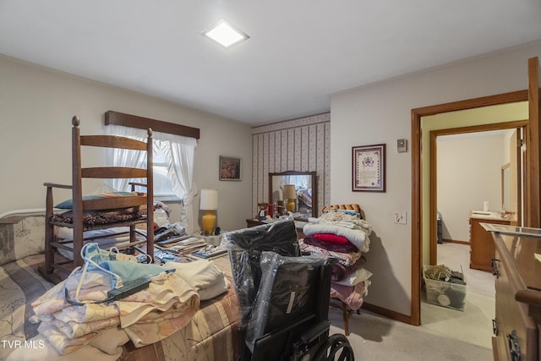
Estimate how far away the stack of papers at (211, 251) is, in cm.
191.8
